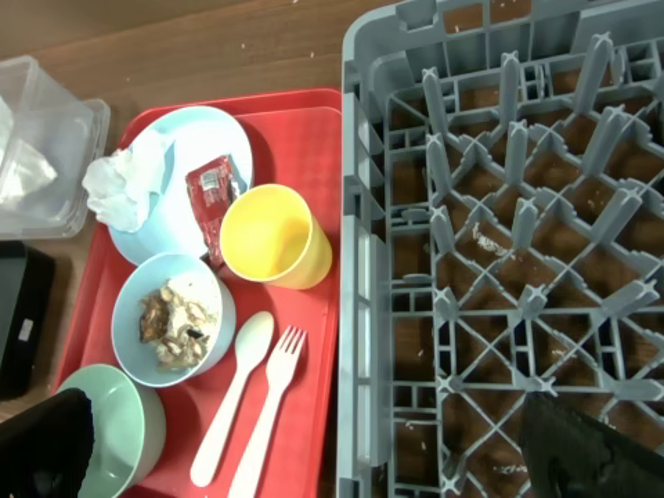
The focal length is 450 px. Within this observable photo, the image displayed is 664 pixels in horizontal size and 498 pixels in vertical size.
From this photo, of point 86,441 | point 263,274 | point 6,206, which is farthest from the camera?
point 6,206

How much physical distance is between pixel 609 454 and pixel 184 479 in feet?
1.305

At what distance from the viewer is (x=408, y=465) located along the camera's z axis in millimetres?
334

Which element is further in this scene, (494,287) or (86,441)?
(494,287)

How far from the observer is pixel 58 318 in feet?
1.611

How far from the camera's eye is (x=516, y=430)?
0.316 metres

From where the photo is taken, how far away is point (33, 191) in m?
0.475

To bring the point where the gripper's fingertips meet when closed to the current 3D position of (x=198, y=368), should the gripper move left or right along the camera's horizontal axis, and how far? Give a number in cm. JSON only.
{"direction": "left", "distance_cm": 10.6}

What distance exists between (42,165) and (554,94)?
0.518 metres

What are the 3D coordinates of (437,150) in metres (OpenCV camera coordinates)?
(0.071, -0.067, 0.308)

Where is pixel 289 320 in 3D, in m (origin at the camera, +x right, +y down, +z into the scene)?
(-0.038, 0.063, 0.397)

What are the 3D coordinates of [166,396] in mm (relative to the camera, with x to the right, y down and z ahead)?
(-157, 139, 415)

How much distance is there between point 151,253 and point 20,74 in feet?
0.905

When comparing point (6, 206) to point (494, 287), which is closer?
point (494, 287)

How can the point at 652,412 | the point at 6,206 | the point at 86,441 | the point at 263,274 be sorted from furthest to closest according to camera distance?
the point at 6,206
the point at 263,274
the point at 652,412
the point at 86,441

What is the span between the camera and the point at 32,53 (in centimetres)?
66.6

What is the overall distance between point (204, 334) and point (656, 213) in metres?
0.367

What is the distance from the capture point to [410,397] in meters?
0.341

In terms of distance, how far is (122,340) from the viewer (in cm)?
39.8

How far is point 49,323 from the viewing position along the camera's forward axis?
493mm

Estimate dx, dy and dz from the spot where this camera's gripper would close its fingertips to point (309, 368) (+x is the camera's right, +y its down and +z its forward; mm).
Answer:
(-14, 66, 283)

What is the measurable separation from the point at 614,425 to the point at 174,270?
0.366 m

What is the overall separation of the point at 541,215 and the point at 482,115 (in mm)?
96

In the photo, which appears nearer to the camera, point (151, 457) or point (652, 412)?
point (652, 412)

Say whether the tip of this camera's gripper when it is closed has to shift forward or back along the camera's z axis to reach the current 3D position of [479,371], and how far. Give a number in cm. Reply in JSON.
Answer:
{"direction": "forward", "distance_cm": 23.7}

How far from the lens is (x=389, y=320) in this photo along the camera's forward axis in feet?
1.157

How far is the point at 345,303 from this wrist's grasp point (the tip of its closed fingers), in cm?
18.9
